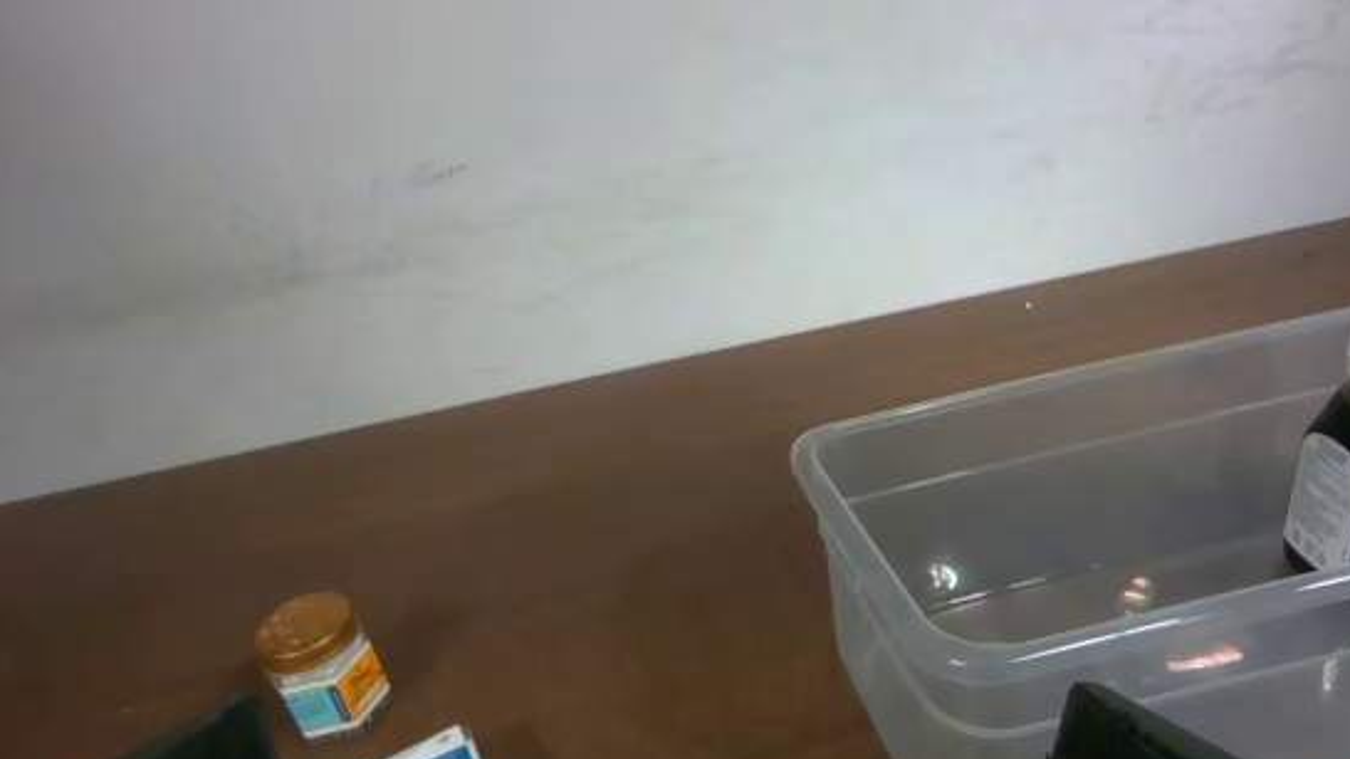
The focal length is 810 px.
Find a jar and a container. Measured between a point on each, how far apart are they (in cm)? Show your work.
Jar: pixel (310, 641), depth ≈ 31.5 cm
Container: pixel (1052, 508), depth ≈ 33.5 cm
Difference across the image ≈ 30.6 cm
Depth difference = 33.5 − 31.5 = 2.0 cm
Distance = √(difference across the image² + depth difference²) = √(30.6² + 2.0²) = 30.7 cm
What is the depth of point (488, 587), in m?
0.41
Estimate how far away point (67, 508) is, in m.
0.56
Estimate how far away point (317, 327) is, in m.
0.57
